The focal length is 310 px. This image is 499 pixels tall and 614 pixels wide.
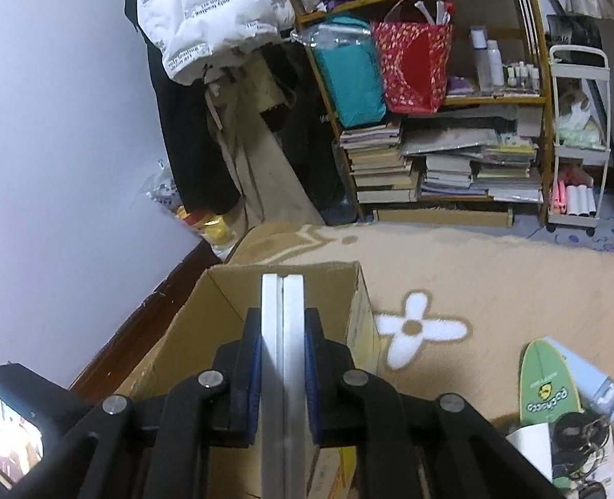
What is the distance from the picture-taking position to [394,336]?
0.964 ft

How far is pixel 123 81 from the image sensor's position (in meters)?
0.85

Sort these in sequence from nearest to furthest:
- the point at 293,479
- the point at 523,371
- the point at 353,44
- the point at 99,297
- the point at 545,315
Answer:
1. the point at 293,479
2. the point at 523,371
3. the point at 545,315
4. the point at 353,44
5. the point at 99,297

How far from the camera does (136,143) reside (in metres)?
0.95

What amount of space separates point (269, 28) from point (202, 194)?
0.56 metres

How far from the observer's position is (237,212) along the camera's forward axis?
3.475 ft

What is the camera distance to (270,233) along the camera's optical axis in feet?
1.97

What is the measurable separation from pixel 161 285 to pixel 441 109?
1164mm

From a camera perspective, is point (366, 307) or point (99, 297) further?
point (99, 297)

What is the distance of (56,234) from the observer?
767 mm

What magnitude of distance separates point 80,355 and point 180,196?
0.69 meters

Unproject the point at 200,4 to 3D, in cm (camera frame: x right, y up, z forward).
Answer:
(-22.5, 54.5, 51.1)

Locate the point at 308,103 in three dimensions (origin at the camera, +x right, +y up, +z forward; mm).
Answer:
(12, 507, 1013)

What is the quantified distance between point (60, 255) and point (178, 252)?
48.6cm

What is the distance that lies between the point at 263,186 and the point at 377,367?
86.8 cm

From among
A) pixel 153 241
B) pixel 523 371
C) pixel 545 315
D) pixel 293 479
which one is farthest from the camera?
pixel 153 241

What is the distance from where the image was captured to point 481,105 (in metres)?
0.74

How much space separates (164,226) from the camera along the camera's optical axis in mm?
1105

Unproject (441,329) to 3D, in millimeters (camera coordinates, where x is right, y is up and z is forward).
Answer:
(132, -78, 280)

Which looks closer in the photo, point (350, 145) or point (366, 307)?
point (366, 307)

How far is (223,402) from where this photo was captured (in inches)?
2.81

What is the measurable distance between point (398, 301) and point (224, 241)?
34.75 inches

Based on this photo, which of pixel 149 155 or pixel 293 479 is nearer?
pixel 293 479
